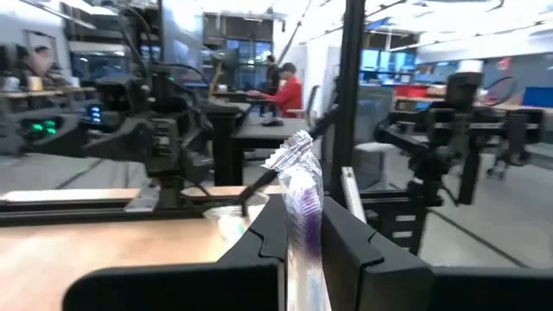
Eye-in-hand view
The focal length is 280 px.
In the wrist view, how should the gripper be shifted to sit in line with the wrapped toothbrush at (301, 194) (inches)? Number only. Positive means right and down.
-0.1, -0.3
How far are the tips of the gripper jaws from the handle at (304, 226) (inches)? Number only.
0.6
